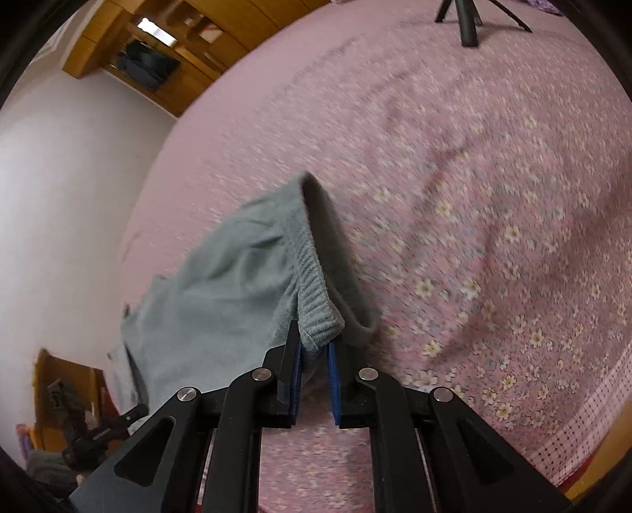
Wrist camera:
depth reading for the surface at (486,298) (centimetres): 10.9
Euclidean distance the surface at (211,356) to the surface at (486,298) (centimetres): 22.5
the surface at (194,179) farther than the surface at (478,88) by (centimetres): 25.5
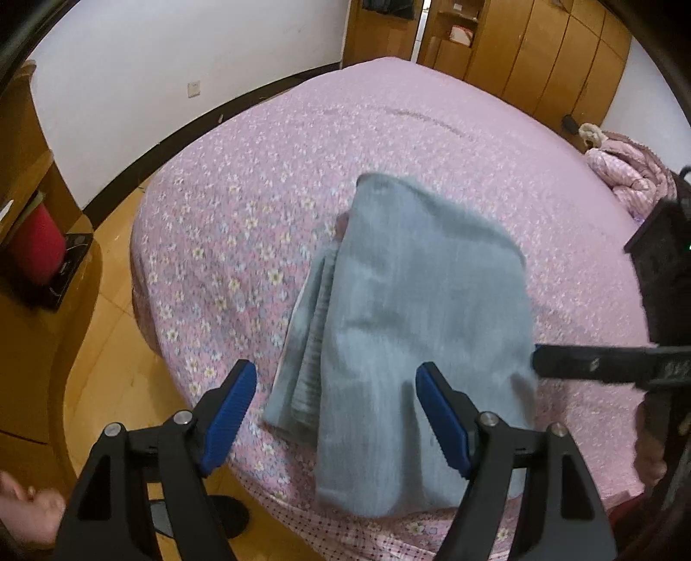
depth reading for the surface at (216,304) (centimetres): 20.0
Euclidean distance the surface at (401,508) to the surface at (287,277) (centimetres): 18.0
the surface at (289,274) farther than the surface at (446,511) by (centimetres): 8.6
